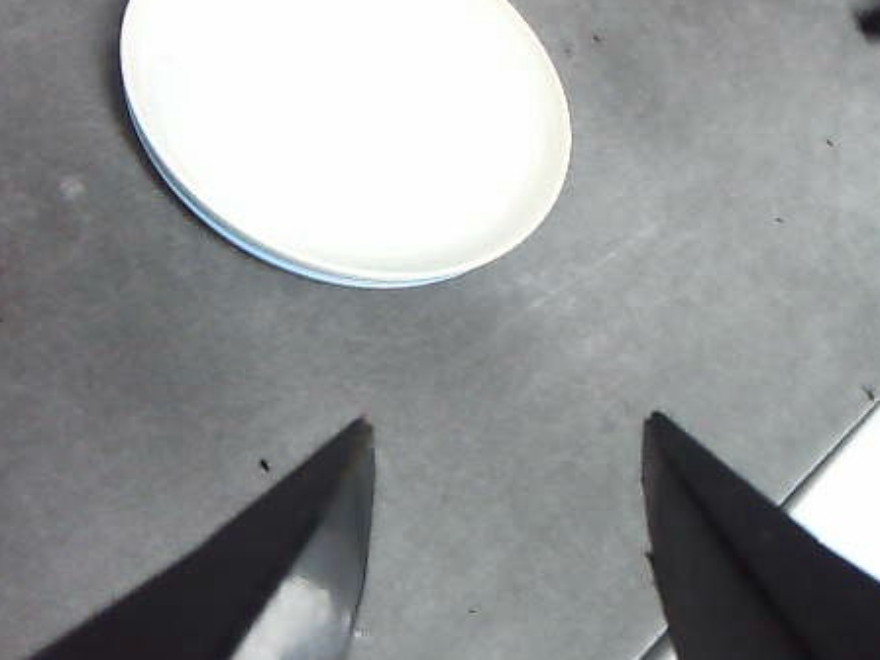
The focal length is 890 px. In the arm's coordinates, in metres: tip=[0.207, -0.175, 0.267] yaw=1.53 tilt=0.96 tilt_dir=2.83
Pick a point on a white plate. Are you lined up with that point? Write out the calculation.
White plate: at (346, 101)
Spot straight below the gripper: (276, 651)
Offset right in the picture: about -0.002 m
Offset up in the picture: about 0.236 m
Picture right, in the arm's axes = (cos(yaw), sin(yaw)) = (cos(1.53), sin(1.53)) = (0.041, 0.999)
Picture up, in the arm's axes = (-sin(yaw), cos(yaw)) = (-0.999, 0.041)
Move = offset right * picture right + offset up * picture up = -0.002 * (0.041, 0.999) + 0.236 * (-0.999, 0.041) = (-0.236, 0.008) m
New position = tip + move = (0.207, -0.175) + (-0.236, 0.008) = (-0.029, -0.167) m
Distance to move = sqrt((-0.236)^2 + 0.008^2) = 0.236 m
Lined up (within 0.02 m)? 0.236 >= 0.02, so no
